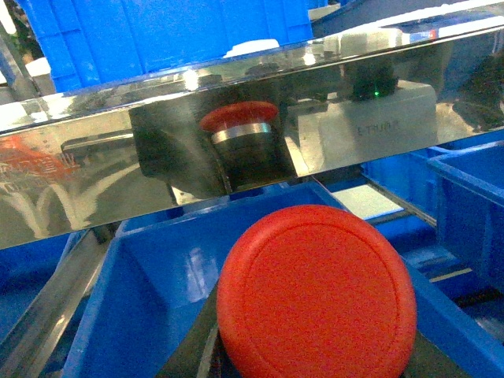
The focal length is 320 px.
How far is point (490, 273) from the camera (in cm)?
49.2
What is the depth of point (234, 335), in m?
0.06
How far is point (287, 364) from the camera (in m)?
0.06
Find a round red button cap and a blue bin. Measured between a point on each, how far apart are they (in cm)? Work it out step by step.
Round red button cap: pixel (316, 295), depth ~ 6.4 cm
Blue bin: pixel (95, 42), depth ~ 45.5 cm
Difference across the image ~ 34.3 cm
Depth difference = 45.5 - 6.4 = 39.1 cm
Distance = sqrt(difference across the image**2 + depth difference**2) = sqrt(34.3**2 + 39.1**2) = 52.0 cm
